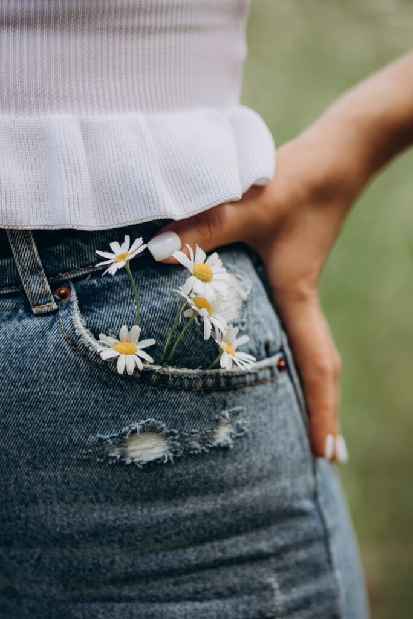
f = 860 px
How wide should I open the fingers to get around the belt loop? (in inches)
Side to side, the width of the belt loop is about 0.5 inches.
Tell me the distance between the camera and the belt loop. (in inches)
The camera depth at the belt loop is 18.4 inches.
